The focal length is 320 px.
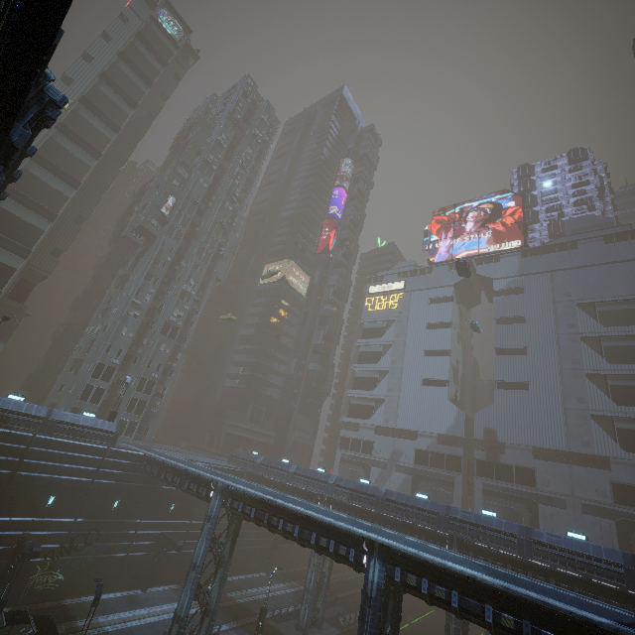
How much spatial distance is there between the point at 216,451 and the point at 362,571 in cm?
4943

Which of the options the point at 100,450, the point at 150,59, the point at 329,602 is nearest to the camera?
the point at 100,450

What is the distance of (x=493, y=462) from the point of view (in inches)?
1929

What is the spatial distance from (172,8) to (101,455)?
76.2 metres

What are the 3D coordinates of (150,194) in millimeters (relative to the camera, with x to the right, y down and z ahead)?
(-29422, -21564, 55875)

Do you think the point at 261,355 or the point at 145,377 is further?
the point at 261,355

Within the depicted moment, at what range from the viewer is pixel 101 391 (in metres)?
42.5

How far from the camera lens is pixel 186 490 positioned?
2745 cm

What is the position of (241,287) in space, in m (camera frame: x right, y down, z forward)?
(-18.60, -7.42, 77.81)

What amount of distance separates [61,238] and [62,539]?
37.8 meters

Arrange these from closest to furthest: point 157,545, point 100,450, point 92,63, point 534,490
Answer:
point 100,450 < point 157,545 < point 534,490 < point 92,63

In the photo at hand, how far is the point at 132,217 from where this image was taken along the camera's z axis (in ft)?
185

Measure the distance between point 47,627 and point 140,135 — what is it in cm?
6335

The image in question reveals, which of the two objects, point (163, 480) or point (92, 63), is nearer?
point (163, 480)

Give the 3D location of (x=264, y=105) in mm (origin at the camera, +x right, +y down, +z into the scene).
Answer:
(-12100, -48288, 72375)

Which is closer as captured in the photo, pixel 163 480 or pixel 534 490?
pixel 163 480

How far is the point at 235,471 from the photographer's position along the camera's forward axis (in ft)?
136

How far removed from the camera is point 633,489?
39531 mm

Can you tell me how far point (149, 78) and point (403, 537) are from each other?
72.6 m

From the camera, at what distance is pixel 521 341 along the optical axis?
54.2m

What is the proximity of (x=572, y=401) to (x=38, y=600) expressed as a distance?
2543 inches

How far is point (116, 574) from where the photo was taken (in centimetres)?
3016

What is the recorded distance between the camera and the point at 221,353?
69750 millimetres
